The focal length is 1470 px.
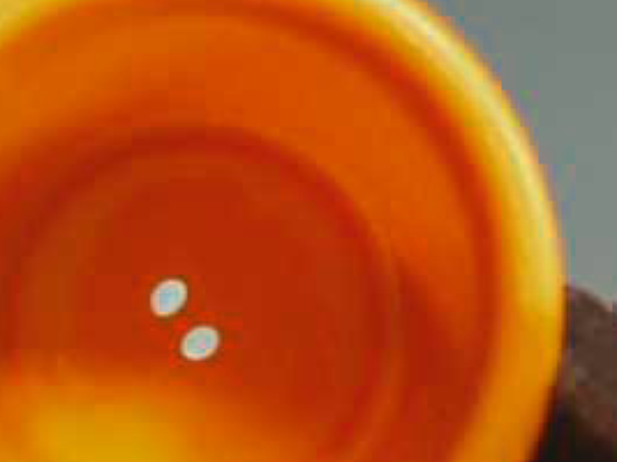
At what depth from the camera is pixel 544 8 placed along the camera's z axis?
0.760ft

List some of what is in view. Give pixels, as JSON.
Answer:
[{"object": "orange cup", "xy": [186, 306]}]

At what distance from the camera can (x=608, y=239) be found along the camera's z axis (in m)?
0.23

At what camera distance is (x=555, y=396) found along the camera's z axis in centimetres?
10.9

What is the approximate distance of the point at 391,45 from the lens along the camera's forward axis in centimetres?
11.3
